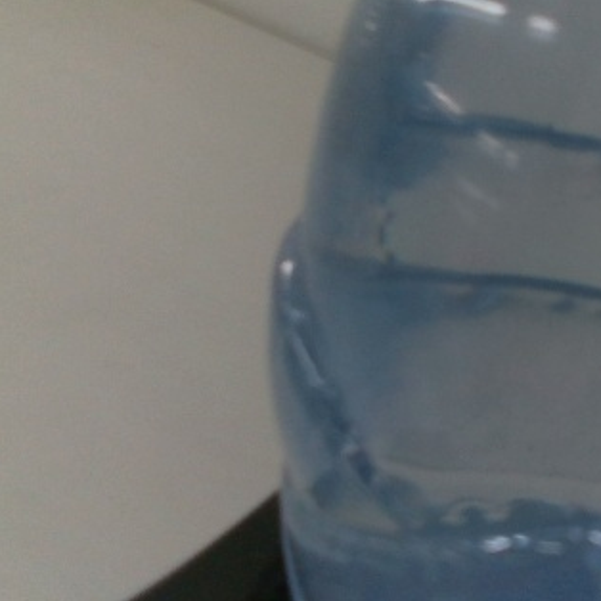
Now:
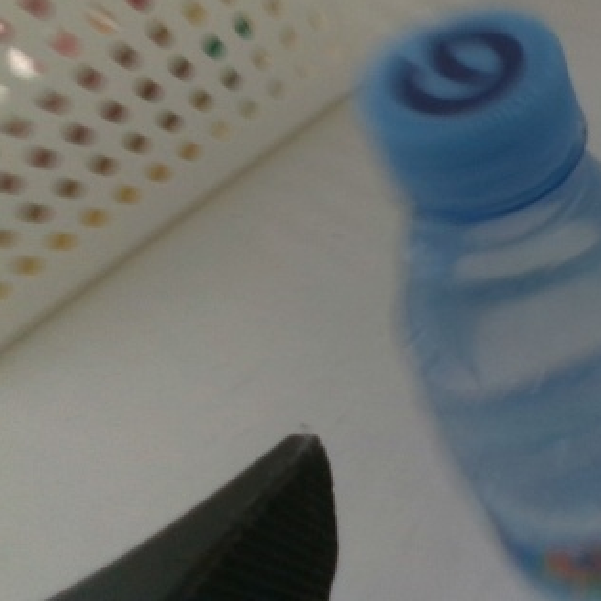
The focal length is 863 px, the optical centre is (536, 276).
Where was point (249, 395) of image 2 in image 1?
out of view
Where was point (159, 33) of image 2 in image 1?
out of view
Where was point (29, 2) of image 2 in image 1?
out of view
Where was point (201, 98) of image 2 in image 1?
out of view
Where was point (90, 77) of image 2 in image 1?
out of view
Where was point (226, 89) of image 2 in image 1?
out of view
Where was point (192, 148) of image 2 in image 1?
out of view
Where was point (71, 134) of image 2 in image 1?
out of view
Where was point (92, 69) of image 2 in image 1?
out of view
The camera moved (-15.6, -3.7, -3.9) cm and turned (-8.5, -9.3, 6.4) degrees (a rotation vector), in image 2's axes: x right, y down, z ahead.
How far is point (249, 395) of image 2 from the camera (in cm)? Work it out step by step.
Match in image 1: out of view, so can't triangulate
Depth by eye ≈ 31.3 cm
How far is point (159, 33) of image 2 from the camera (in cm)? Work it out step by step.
Match in image 1: out of view, so can't triangulate
Depth by eye ≈ 33.6 cm
